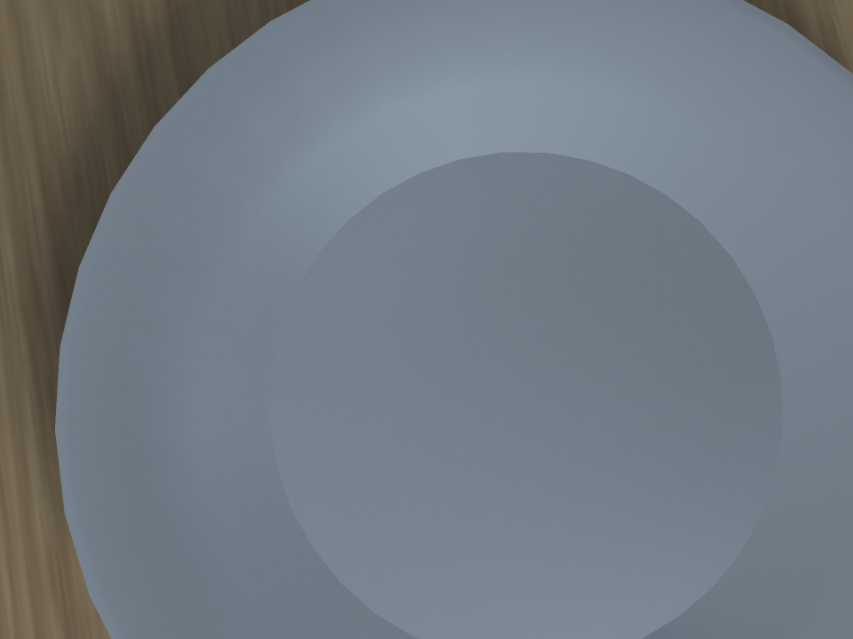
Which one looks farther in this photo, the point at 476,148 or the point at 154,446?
the point at 476,148

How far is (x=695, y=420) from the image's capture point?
0.974 ft

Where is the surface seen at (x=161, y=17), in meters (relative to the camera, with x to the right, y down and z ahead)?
(-0.075, -0.085, 0.320)

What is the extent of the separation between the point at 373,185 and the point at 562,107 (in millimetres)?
55

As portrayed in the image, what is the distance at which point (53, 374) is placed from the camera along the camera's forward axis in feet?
0.993

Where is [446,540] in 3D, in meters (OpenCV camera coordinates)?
(0.005, 0.057, 0.292)

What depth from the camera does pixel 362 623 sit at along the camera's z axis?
28.7 centimetres

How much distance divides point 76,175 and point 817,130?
19.9 centimetres

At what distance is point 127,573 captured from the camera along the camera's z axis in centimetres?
27.5

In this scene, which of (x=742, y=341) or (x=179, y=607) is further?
(x=742, y=341)

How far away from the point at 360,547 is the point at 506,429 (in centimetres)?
4.8

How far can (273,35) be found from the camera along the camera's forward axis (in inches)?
11.60

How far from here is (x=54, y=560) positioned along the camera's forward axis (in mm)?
295

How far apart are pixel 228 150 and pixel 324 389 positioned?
0.220 feet

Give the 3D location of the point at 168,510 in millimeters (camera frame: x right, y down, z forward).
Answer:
(-64, 48, 283)

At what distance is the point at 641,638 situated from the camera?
0.944 feet

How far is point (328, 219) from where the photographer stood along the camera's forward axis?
304mm

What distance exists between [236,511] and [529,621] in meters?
0.079

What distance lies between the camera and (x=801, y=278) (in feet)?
0.981

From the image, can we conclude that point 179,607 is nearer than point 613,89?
Yes

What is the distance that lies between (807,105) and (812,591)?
4.90 inches
